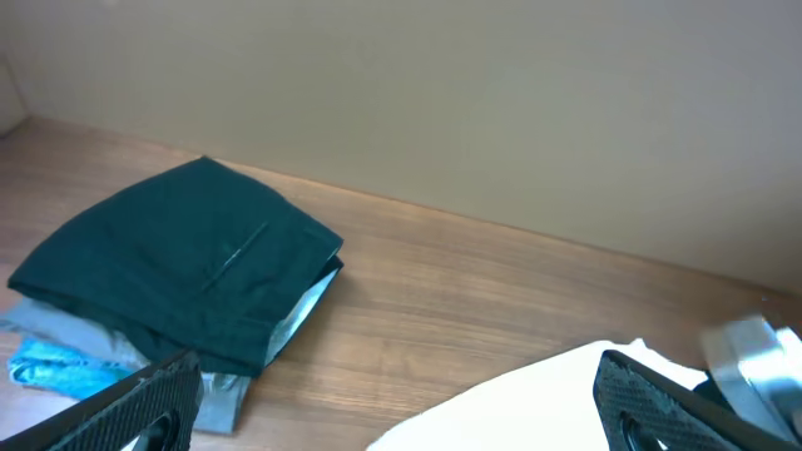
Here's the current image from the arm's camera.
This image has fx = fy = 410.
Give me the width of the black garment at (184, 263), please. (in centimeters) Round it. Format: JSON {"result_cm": 26}
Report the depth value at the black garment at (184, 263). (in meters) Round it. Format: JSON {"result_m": 0.46}
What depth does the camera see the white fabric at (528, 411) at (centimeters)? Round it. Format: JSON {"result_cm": 56}
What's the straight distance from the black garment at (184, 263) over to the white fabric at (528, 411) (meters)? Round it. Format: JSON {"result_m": 0.48}
